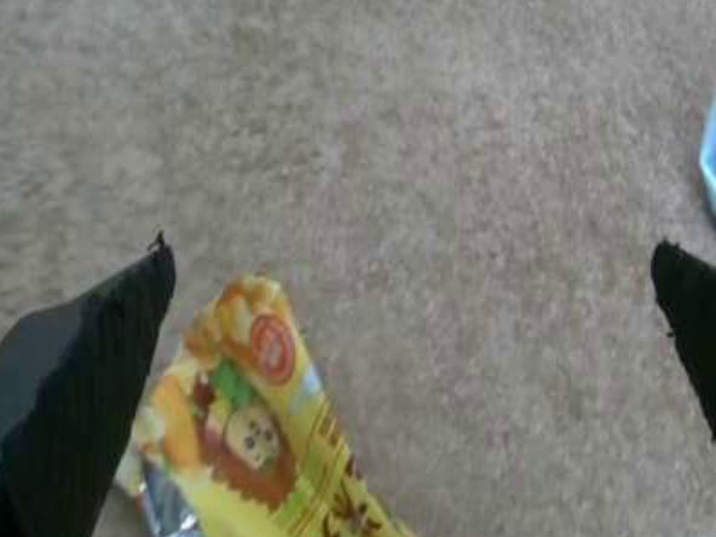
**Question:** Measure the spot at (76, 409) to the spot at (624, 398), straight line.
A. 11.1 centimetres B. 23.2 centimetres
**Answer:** B

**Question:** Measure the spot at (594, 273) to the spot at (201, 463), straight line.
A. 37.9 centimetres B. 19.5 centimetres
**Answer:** B

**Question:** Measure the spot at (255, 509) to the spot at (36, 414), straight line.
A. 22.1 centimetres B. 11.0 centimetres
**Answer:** B

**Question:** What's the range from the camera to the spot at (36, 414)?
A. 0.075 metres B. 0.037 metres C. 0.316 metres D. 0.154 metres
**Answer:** A

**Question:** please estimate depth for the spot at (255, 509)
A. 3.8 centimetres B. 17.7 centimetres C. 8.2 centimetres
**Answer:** B

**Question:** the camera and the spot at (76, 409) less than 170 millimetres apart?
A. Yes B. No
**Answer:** A

